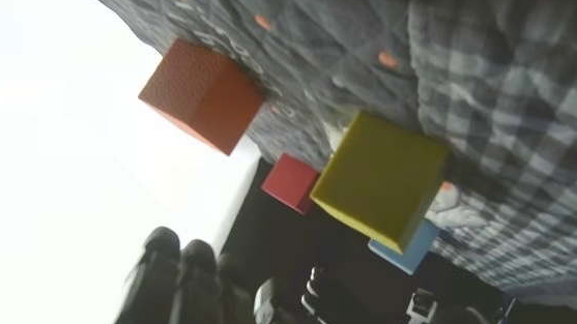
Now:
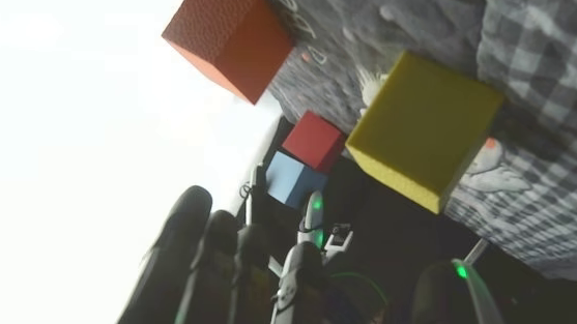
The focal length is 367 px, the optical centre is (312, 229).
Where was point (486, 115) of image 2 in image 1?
[434, 167]
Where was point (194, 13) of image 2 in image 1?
[168, 77]
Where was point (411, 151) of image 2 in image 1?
[369, 203]
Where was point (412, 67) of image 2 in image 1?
[366, 126]
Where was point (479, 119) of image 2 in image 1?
[428, 171]
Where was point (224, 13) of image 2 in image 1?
[196, 77]
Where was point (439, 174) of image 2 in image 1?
[396, 222]
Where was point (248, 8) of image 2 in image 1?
[217, 72]
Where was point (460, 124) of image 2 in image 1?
[411, 177]
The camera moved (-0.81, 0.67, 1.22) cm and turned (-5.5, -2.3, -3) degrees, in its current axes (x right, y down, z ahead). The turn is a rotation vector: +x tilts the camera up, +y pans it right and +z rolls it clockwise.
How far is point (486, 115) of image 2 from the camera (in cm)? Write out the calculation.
In image 1: (434, 167)
Lens distortion: too large to triangulate
Depth ≈ 14.4 cm
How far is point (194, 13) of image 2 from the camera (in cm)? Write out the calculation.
In image 1: (168, 77)
Lens distortion: too large to triangulate
Depth ≈ 24.3 cm
